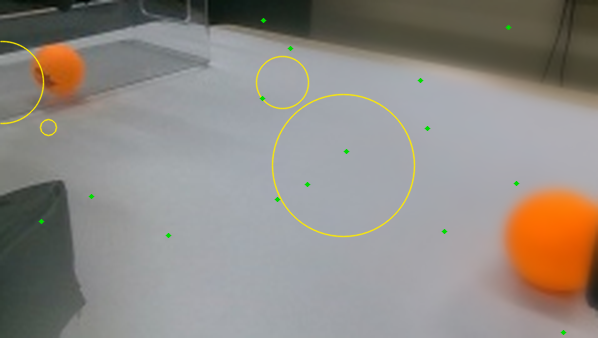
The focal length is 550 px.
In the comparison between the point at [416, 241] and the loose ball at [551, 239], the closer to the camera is the loose ball at [551, 239].
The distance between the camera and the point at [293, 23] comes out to 119.3 cm.
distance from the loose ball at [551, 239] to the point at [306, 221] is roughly 11.4 cm
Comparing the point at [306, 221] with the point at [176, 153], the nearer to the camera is the point at [306, 221].
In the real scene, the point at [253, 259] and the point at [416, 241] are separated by 7.7 cm, point to point.
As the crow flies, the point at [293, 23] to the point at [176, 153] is 90.3 cm.
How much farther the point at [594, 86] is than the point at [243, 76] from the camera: 97.9 cm.
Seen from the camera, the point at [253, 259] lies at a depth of 24.7 cm.
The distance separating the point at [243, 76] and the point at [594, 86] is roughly 129.7 cm.
